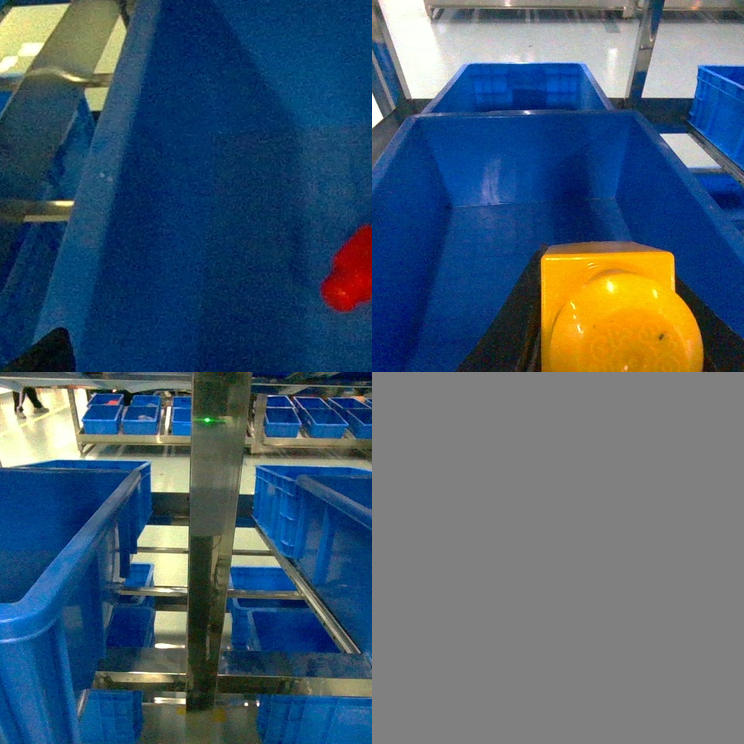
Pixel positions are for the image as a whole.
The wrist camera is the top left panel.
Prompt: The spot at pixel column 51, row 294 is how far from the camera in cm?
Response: 19.5 centimetres

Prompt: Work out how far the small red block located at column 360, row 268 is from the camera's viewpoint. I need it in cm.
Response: 33.2 centimetres

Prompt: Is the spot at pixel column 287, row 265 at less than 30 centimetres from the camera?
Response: no

